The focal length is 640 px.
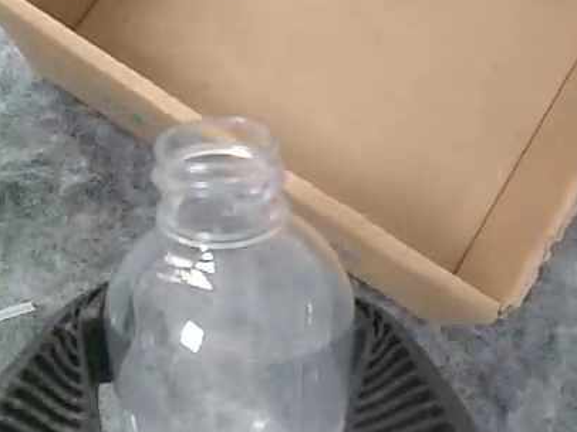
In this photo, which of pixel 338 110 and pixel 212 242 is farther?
pixel 338 110

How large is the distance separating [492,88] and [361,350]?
0.475ft

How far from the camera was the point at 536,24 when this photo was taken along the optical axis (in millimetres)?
237

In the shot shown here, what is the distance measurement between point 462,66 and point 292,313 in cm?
14.6

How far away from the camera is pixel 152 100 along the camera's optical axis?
162mm

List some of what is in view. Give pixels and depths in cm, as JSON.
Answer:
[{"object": "uncapped bottle", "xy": [226, 346], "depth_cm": 11.9}]

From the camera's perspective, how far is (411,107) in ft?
0.74

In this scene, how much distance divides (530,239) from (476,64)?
0.09 meters

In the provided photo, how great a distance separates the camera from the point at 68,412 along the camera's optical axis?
0.10 meters

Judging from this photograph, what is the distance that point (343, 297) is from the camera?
0.410 feet

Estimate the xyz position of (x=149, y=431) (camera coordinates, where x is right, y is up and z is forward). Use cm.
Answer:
(-2.7, -4.2, 12.3)

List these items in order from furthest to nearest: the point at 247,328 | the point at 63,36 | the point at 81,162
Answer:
the point at 81,162 → the point at 63,36 → the point at 247,328

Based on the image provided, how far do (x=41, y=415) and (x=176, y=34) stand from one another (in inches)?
6.36

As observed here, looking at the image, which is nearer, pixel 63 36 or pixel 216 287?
pixel 216 287

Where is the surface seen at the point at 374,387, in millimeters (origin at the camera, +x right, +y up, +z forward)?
(14, -28, 105)

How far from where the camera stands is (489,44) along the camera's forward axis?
0.23 m

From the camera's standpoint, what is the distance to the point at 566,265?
0.22m

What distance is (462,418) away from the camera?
9.6 cm
